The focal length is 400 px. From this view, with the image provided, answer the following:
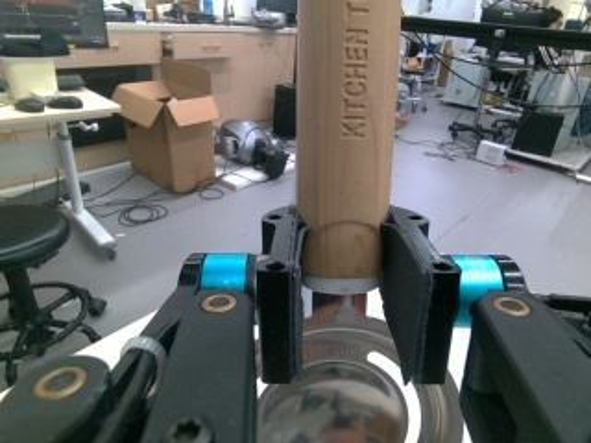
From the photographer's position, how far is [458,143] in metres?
3.91

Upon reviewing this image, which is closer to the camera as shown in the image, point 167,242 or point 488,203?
point 167,242

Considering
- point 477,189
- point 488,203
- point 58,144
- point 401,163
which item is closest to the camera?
point 58,144

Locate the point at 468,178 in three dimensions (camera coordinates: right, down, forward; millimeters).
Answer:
(1325, -333, 3042)

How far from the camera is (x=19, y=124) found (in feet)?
4.17

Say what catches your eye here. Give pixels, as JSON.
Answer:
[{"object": "smooth round wooden handle", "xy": [346, 137]}]

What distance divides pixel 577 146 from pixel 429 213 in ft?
7.85

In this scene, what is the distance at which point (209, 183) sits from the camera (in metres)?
2.50

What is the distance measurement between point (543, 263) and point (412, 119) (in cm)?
301.7

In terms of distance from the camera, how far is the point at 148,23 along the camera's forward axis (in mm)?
2539

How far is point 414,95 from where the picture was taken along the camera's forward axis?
17.788 ft

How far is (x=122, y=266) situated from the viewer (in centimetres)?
168.4

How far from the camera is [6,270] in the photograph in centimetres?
97.6

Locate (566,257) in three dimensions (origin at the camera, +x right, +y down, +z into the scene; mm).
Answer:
(1431, 190, 2078)

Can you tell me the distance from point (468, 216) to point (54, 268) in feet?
7.19

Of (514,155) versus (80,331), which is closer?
(80,331)

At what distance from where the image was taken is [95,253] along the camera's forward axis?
1758 mm

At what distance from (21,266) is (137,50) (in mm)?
1936
